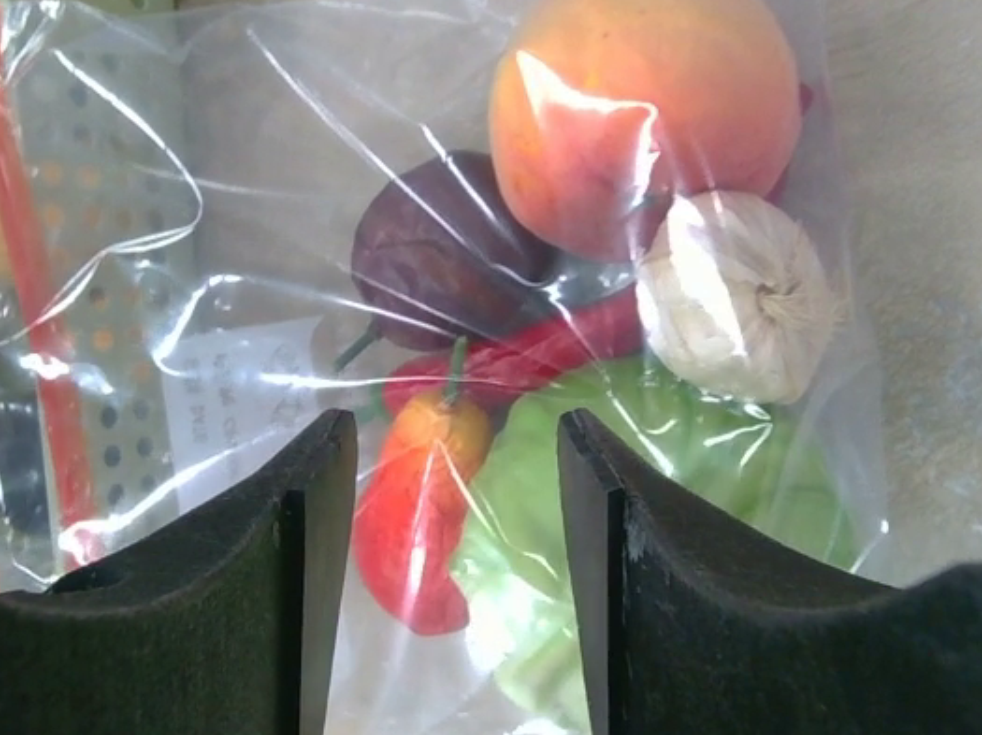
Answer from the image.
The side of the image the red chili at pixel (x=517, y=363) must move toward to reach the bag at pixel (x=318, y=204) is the left.
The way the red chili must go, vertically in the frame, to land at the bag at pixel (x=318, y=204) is up.
